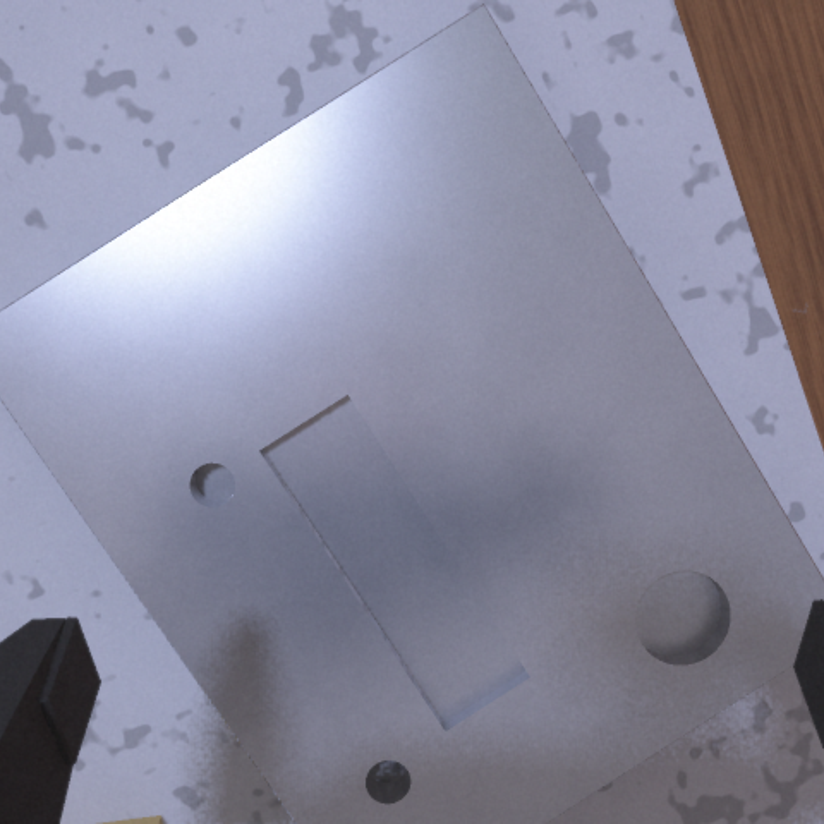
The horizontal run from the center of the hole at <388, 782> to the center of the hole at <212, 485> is 0.08 m.
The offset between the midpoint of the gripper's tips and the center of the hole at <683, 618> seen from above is 0.07 m.
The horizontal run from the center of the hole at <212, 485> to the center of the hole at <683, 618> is 0.12 m.
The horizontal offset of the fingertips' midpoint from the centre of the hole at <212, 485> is 0.05 m.
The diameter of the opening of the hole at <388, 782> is 0.01 m.
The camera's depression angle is 83 degrees.
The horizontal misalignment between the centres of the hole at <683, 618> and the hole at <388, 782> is 0.08 m.
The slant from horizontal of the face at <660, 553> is 0 degrees.
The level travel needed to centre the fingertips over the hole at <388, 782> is 0.06 m.
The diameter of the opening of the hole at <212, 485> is 0.01 m.
